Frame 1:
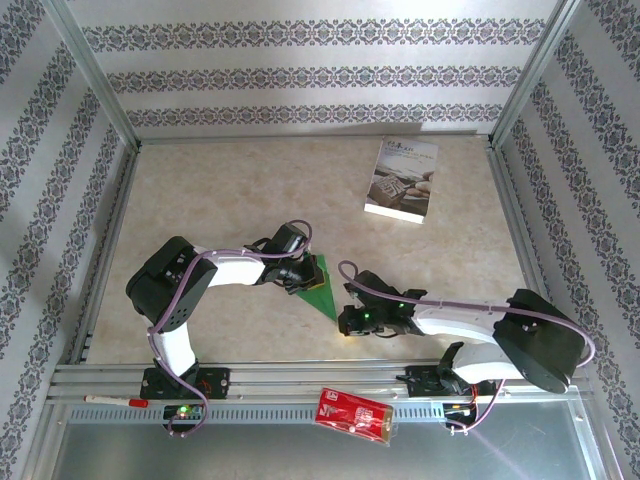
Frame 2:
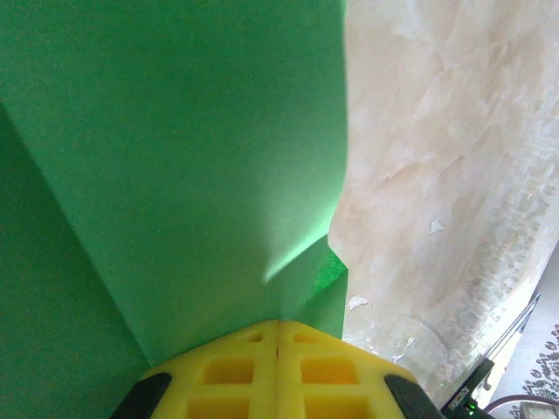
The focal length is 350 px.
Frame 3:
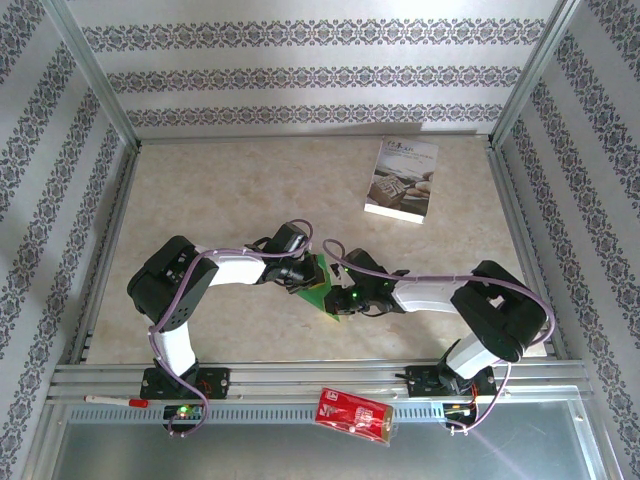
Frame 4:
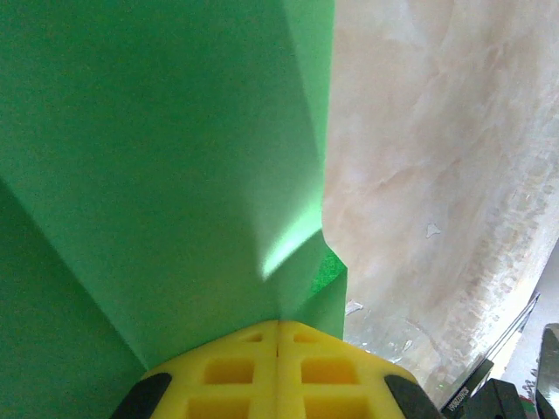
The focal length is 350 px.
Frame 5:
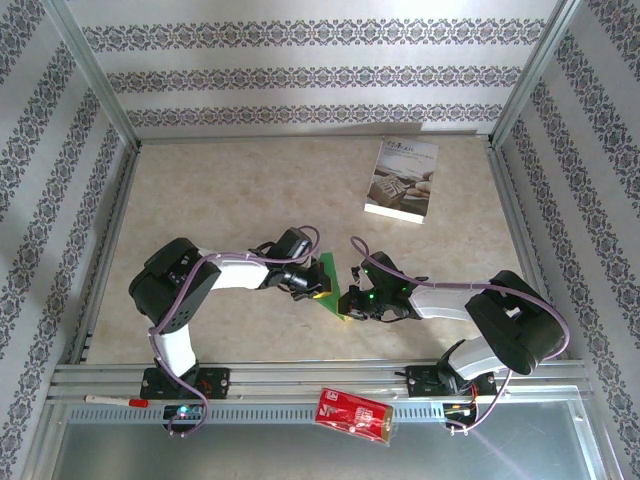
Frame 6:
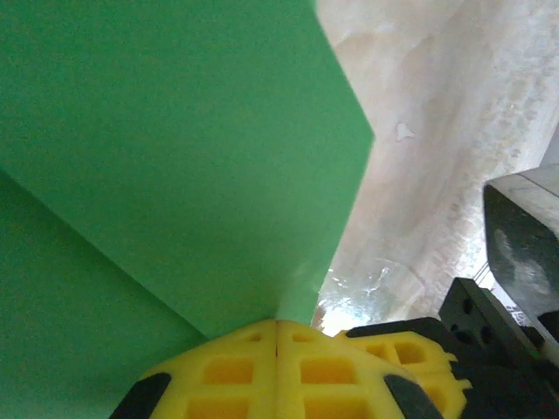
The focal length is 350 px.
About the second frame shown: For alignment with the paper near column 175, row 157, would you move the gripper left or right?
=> Left
